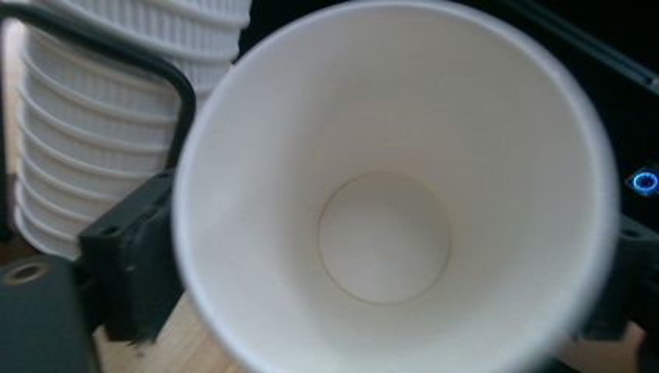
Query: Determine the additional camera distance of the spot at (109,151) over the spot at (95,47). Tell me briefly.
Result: Roughly 2.8 centimetres farther from the camera.
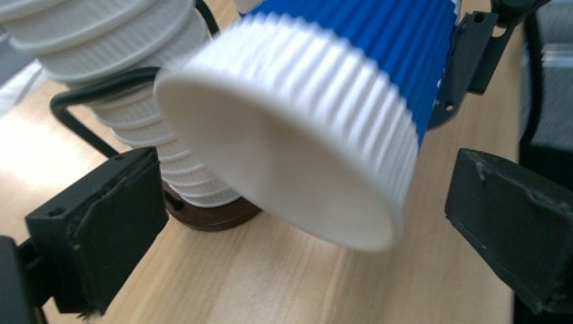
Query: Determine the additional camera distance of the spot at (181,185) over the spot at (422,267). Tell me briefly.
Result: Roughly 2.6 centimetres farther from the camera.
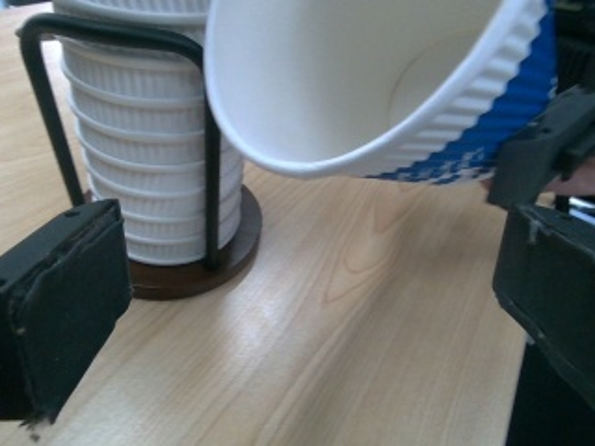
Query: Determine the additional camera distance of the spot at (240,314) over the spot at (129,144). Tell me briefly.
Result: Roughly 4.7 centimetres farther from the camera.
